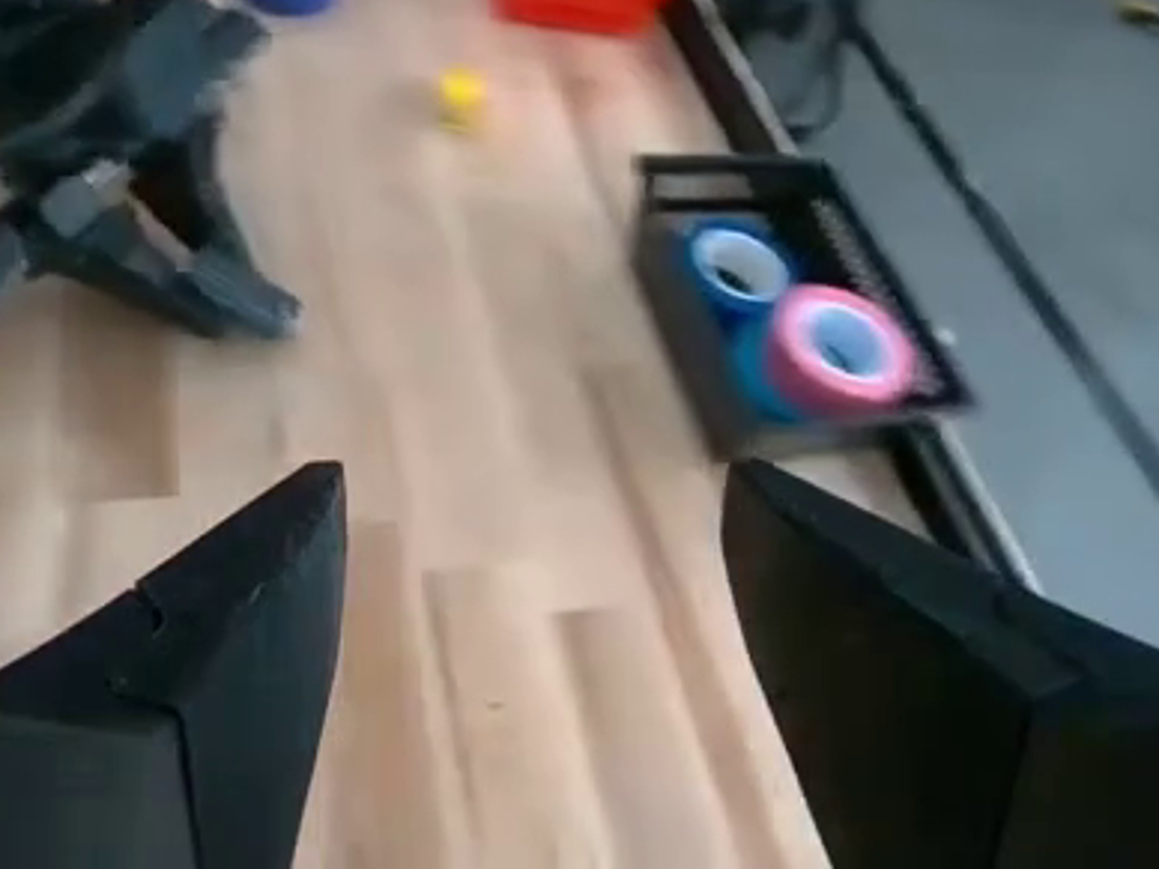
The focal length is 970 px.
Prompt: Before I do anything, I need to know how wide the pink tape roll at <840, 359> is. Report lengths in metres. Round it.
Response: 0.06 metres

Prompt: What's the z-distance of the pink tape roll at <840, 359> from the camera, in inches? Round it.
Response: 17 inches

